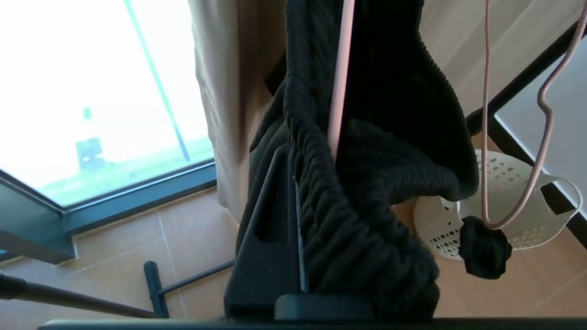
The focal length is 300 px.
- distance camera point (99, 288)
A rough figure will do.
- 1.06 m
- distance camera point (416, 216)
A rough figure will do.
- 1.26 m
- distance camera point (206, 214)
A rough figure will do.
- 1.24 m
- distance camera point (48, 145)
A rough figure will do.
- 0.83 m
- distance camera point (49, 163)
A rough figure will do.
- 0.90 m
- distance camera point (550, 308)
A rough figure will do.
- 1.20 m
